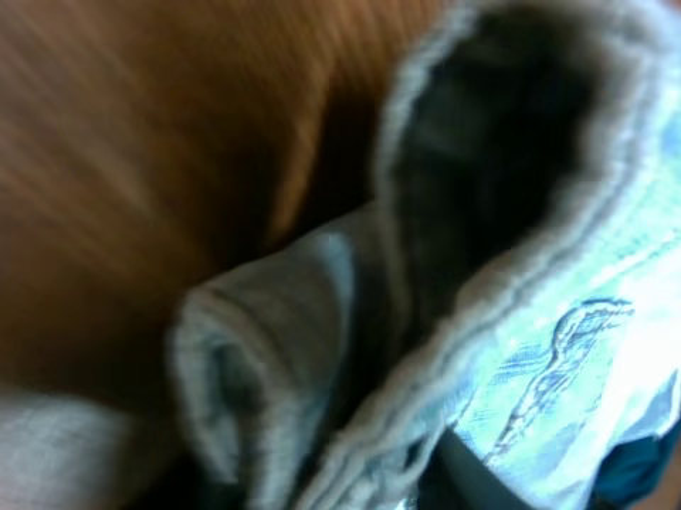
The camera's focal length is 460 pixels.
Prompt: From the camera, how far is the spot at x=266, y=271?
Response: About 2.8 inches.

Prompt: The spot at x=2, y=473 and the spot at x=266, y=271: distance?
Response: About 2.1 inches.

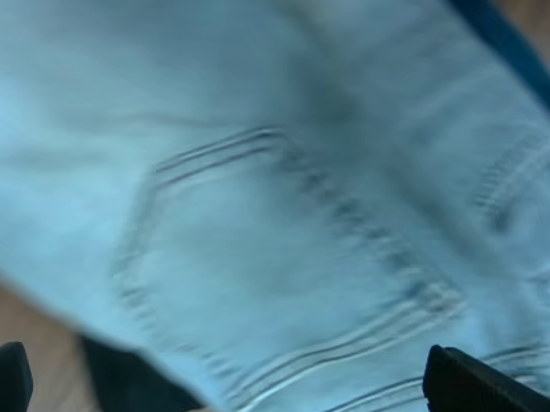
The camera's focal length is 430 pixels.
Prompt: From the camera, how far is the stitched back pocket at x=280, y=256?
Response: About 8.2 inches.

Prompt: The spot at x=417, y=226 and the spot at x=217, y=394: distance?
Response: About 5.6 inches.

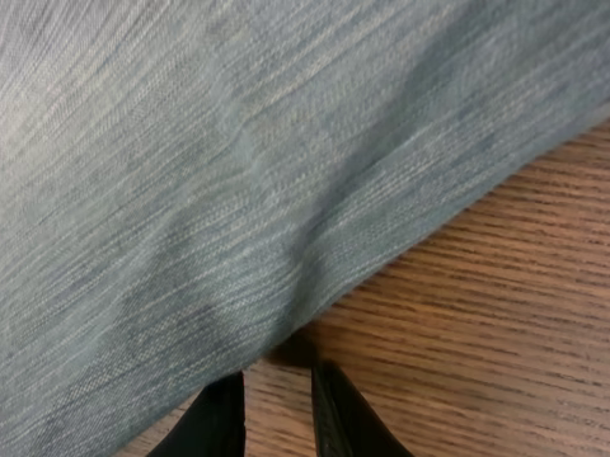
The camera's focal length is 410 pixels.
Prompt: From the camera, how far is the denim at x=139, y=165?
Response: About 4.2 inches.

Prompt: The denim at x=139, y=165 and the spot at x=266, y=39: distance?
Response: About 1.8 inches.

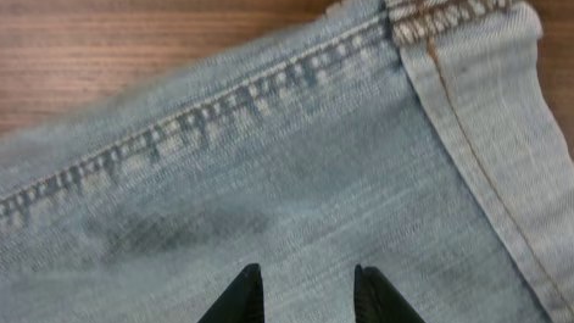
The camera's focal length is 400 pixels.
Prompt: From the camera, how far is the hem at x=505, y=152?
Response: About 5.4 inches.

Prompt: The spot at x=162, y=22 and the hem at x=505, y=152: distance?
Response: About 5.4 inches.

